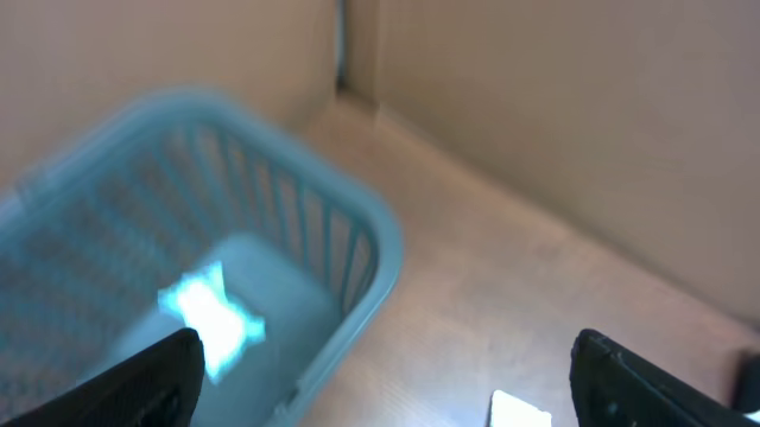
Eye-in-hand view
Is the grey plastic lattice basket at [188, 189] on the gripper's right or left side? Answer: left
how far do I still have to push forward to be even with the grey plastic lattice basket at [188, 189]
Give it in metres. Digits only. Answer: 0.346
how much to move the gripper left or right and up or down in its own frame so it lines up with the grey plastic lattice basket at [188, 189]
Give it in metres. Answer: left by 0.226, down by 0.098
